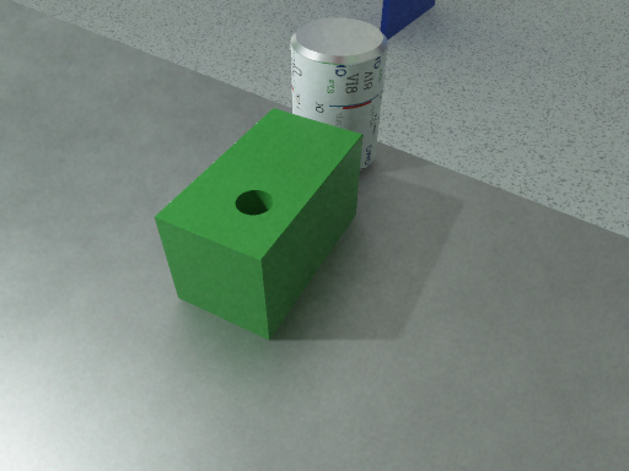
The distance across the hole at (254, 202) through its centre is 2.3cm.
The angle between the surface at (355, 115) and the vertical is 0 deg.
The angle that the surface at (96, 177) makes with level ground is 0 deg.
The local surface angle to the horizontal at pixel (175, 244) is 90 deg.
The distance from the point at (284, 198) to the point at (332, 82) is 11.7cm.
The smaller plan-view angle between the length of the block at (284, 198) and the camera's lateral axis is 62 deg.
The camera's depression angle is 45 deg.
